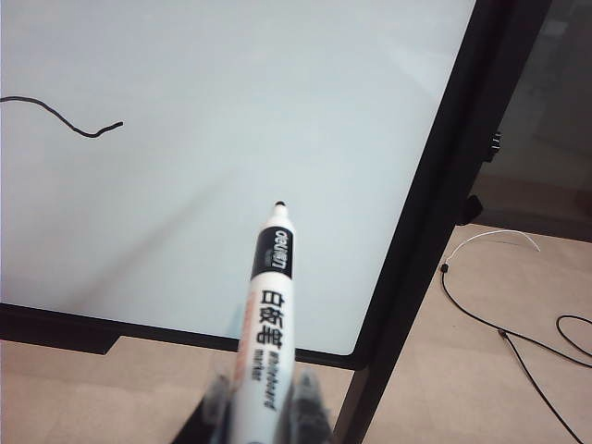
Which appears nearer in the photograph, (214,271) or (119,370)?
(214,271)

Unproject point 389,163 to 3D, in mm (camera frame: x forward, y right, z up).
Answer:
(306, 64, 42)

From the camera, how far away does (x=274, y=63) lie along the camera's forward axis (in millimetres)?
277

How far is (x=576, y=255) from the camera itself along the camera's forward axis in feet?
7.00

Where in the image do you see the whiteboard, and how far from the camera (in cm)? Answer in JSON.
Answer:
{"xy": [232, 92], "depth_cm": 28.9}

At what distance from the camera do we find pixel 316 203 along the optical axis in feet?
1.07

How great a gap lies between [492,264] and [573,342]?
1.541 ft

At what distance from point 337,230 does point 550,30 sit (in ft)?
6.10

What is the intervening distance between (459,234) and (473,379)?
961 mm

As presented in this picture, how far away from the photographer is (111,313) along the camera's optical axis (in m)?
0.40

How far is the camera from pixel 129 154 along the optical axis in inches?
12.50

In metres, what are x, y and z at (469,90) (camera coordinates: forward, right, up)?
(0.269, 0.107, 0.083)

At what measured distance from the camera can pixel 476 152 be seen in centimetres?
27.7

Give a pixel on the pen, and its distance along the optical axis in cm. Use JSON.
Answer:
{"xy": [269, 315], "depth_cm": 10.3}

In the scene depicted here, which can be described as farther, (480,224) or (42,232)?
(480,224)

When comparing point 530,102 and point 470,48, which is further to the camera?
point 530,102

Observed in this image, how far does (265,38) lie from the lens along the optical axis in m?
0.27

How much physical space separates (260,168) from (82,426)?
0.96m

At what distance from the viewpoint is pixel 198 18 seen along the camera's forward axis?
26.8 centimetres
